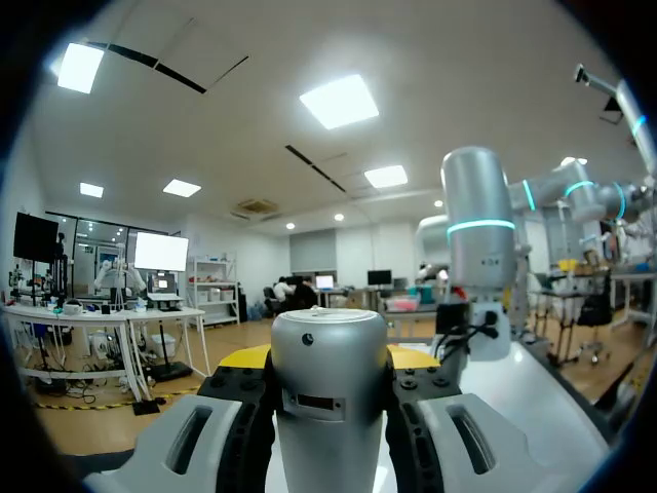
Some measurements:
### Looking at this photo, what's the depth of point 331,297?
Approx. 554.2 cm

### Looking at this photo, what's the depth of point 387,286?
Approx. 516.2 cm

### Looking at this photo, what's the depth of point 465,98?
Approx. 145.8 cm

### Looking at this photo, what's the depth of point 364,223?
Approx. 560.1 cm

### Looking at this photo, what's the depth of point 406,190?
Approx. 387.2 cm

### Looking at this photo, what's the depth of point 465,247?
Approx. 22.8 cm

